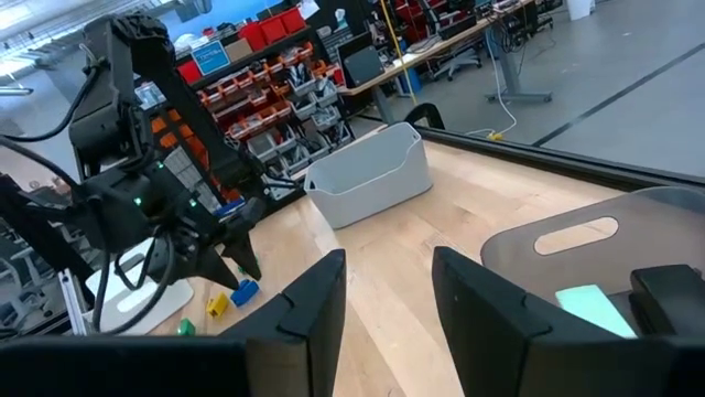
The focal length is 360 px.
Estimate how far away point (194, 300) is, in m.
0.574
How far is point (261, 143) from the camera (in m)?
2.326
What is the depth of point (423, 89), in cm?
477.4
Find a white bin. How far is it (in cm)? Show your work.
Position in the image: (380, 182)
Edges: (314, 201), (424, 151)
Size in the image = √((424 − 314)² + (201 − 151)²) = 121 px
Physical size ≈ 17.9 cm
Depth = focal length × physical size / size in the image = 360 × 17.9 / 121 = 53.3 cm
